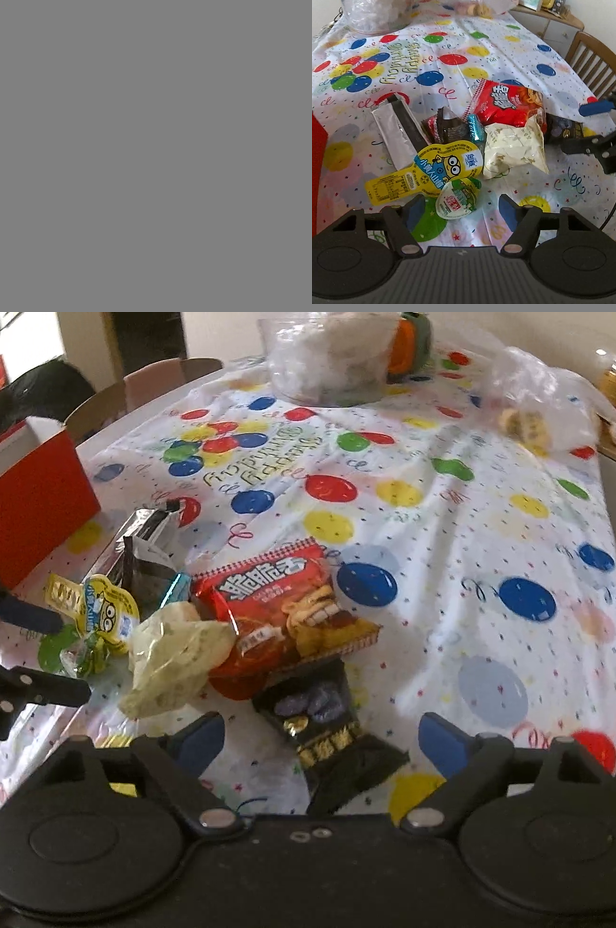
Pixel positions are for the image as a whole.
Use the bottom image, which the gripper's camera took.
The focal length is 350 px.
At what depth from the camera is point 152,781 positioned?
0.068 m

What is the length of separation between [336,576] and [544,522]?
0.228 meters

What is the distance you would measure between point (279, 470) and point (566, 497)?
33.6 cm

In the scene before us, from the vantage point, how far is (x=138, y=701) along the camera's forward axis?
0.514 ft

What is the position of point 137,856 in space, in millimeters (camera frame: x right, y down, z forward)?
(-28, 37, 42)

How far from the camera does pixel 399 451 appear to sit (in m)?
0.355

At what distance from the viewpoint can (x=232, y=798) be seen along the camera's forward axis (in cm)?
16.6

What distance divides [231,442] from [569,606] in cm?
39.8

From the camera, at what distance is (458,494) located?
0.307m

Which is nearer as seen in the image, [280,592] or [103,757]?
[103,757]

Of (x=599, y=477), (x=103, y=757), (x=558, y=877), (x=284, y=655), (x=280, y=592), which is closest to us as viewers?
(x=558, y=877)

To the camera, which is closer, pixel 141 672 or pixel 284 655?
pixel 141 672

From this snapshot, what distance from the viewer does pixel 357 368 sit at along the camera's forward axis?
1.315 feet

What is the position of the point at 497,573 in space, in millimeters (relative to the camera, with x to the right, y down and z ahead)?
(149, -38, 248)

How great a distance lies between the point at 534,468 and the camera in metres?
0.351

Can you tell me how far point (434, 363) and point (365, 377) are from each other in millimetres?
298

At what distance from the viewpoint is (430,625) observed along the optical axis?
0.222m
